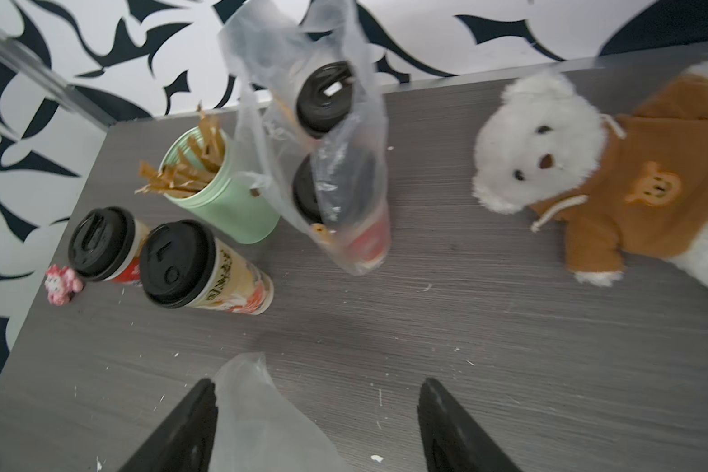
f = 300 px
Operator: Are my fingertips within 0.8 m of the brown hoodie at pixel (628, 159)?
Robot: Yes
